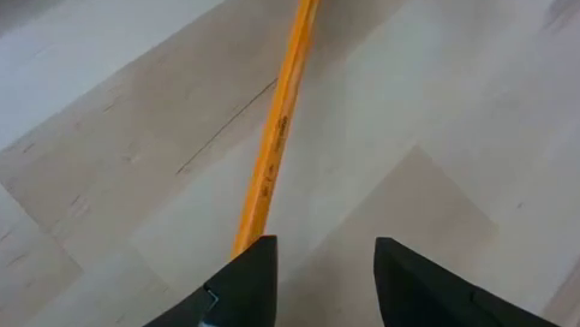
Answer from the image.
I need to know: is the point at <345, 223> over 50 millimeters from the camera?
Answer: yes
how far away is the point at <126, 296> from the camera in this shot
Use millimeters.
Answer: roughly 110 millimeters
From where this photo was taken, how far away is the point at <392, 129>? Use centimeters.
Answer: roughly 14.4 centimeters
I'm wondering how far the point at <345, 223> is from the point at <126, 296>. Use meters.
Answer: roughly 0.071 meters
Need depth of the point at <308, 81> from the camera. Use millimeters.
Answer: roughly 143 millimeters
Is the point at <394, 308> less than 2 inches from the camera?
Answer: no
